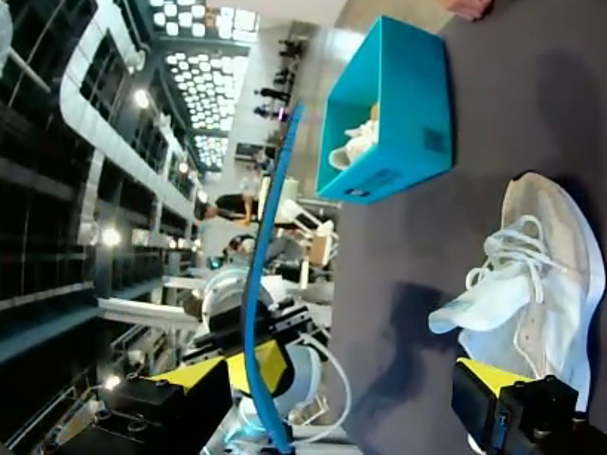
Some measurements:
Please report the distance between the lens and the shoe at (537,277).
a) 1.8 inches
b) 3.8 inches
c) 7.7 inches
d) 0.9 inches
c
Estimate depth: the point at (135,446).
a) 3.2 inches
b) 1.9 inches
b
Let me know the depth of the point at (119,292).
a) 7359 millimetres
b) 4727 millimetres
a
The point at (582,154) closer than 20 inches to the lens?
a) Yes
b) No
a
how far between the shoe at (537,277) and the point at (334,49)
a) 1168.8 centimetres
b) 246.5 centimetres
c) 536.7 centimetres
c
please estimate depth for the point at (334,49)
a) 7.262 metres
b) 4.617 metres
b
